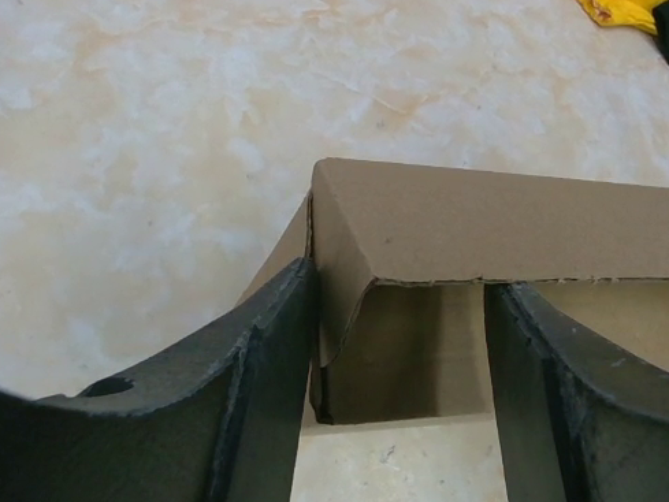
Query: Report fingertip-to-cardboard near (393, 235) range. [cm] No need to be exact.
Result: 2 centimeters
